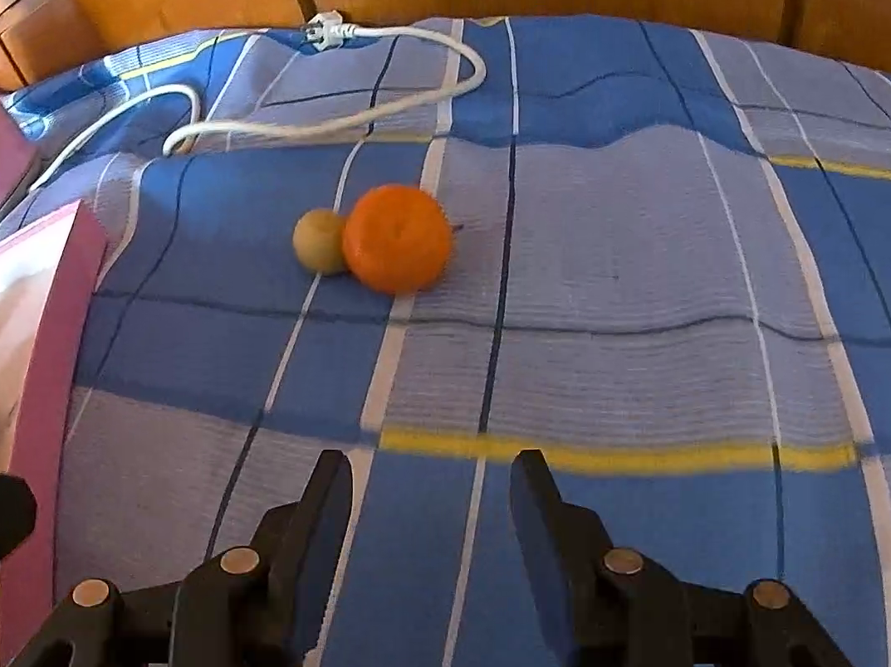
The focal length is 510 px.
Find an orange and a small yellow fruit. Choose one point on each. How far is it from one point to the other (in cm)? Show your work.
Orange: at (397, 232), depth ≈ 17.5 cm
Small yellow fruit: at (318, 236), depth ≈ 19.5 cm
Difference across the image ≈ 3.2 cm
Depth difference = 19.5 - 17.5 = 2.0 cm
Total distance = √(difference across the image² + depth difference²) = √(3.2² + 2.0²) = 3.8 cm
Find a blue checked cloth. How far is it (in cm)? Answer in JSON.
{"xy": [789, 311], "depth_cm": 15.5}
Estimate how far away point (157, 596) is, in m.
0.07
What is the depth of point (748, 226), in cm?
17.8
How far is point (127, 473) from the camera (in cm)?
16.4
